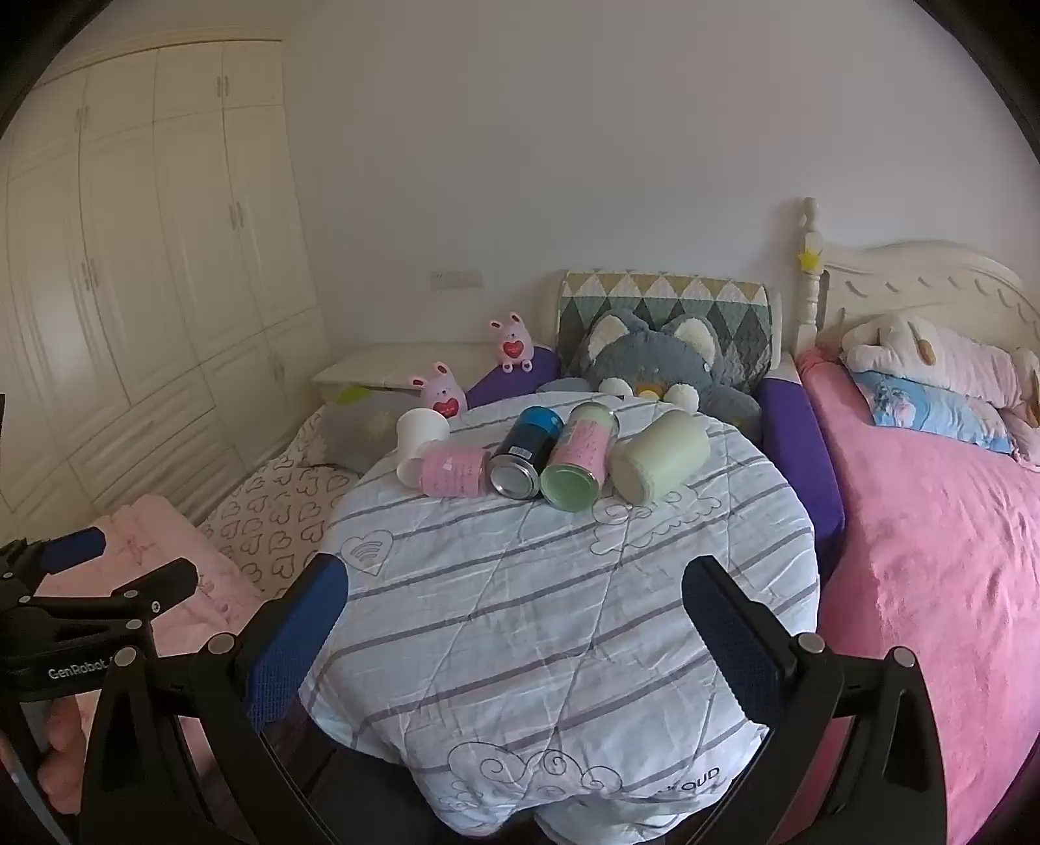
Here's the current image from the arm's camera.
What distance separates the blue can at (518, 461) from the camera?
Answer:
16.9in.
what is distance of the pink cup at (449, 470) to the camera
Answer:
17.3in.
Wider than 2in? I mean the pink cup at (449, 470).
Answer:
Yes.
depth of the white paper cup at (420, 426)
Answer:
19.5in.
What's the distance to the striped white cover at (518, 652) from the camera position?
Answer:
11.5in.
